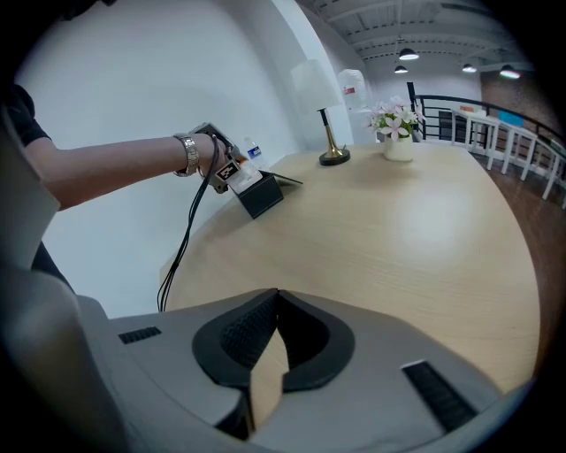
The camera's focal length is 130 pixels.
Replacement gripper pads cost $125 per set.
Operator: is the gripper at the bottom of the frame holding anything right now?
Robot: No, its jaws are empty, with just the tabletop visible between them.
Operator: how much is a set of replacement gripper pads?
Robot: $125 per set
Operator: How far off is the black container seen at (263, 196) from pixel (322, 315)? A rough figure will do.
Robot: 0.36 m
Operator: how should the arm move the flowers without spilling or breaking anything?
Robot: Grip the white pot gently around its body and keep it upright, staying clear of the petals.
Operator: How far into the scene is the black container seen at (263, 196), counting from the camera? A rough figure will do.
Robot: 0.39 m
Operator: Quick one: depth of pixel (230, 280)? A rough figure will do.
Robot: 0.27 m
Operator: Camera distance of pixel (179, 286)? A rough figure will do.
Robot: 0.32 m
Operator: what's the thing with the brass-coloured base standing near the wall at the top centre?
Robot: It's a table lamp with a pale shade.
